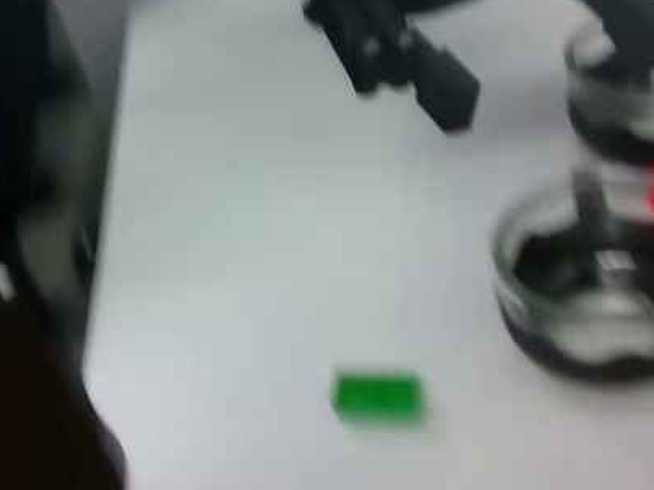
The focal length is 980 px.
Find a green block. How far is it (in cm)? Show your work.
Location: (380, 396)
Edge pixels: (331, 397), (424, 399)
Apparent size = sqrt((424 - 331)^2 + (399 - 397)^2) = 93 px
True size ≈ 3.4 cm
Depth = focal length * true size / apparent size = 980 * 3.4 / 93 = 35.8 cm
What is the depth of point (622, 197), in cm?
36.9
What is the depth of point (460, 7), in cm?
58.7
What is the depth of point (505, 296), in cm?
34.9
